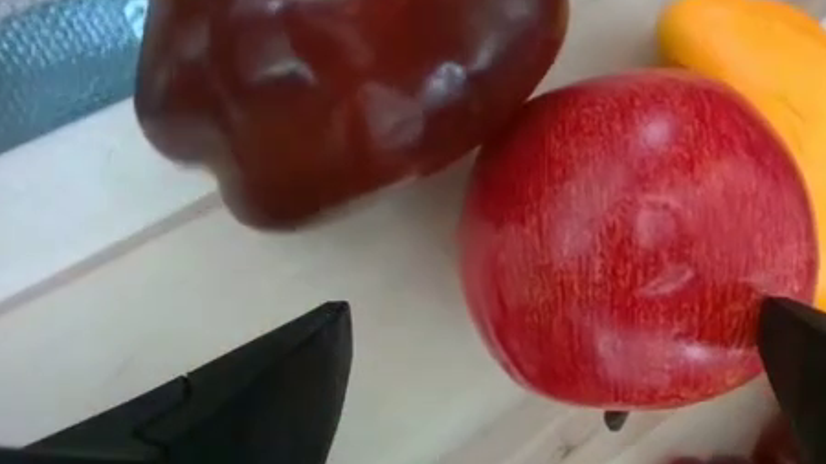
If the orange fruit seen at (x=808, y=127) tows the dark red pepper seen at (x=340, y=37) behind it, which way is the pair heading in the image, right or left? right
With y pointing up, when moving the mouse from the red apple seen at (x=641, y=237) to the orange fruit seen at (x=808, y=127), is the vertical offset positive or negative? positive
If the dark red pepper seen at (x=340, y=37) were slid straight toward the orange fruit seen at (x=808, y=127), would it move right or left across the image? right
Which of the orange fruit seen at (x=808, y=127) or the dark red pepper seen at (x=340, y=37) could a straight wire from the camera reach using the shorter length? the dark red pepper
Rebuilding this photo as paper cutout layers, should the dark red pepper seen at (x=340, y=37) be placed behind the orange fruit seen at (x=808, y=127)? no
